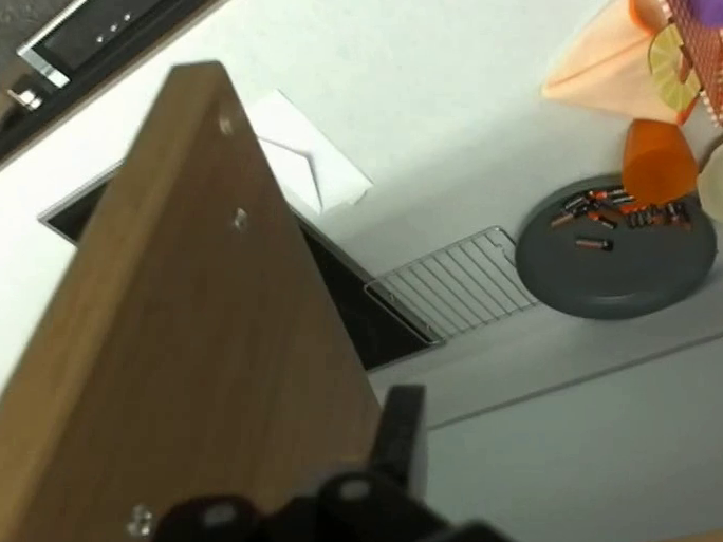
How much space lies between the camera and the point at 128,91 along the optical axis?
937 mm

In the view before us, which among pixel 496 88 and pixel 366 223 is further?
pixel 366 223

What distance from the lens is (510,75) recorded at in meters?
0.828

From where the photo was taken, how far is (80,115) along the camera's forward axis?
0.973m

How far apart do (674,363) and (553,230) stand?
240 millimetres

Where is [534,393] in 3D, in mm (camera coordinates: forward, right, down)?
(1101, 251, 179)

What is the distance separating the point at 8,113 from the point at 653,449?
1.048 m

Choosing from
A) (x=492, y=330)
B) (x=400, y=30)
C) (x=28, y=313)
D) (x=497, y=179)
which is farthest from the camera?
(x=28, y=313)

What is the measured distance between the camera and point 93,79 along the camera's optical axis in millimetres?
1112

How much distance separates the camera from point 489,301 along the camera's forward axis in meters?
1.111

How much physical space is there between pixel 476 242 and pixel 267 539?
3.057 feet

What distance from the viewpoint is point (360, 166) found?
95.8 centimetres

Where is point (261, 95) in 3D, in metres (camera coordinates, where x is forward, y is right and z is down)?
(0.904, -0.108, -0.195)

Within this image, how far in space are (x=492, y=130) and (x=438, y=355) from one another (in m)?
0.448

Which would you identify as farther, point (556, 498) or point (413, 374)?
point (413, 374)

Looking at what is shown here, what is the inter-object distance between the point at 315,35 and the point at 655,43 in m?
0.353

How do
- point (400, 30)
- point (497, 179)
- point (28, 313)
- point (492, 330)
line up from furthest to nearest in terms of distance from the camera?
1. point (28, 313)
2. point (492, 330)
3. point (497, 179)
4. point (400, 30)

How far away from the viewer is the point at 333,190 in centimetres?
99.5

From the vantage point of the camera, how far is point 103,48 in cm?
119.2

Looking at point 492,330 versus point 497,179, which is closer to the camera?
point 497,179

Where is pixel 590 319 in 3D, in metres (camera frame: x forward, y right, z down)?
(1.095, 0.333, 0.070)

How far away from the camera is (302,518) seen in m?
0.116

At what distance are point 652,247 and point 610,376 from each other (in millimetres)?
192
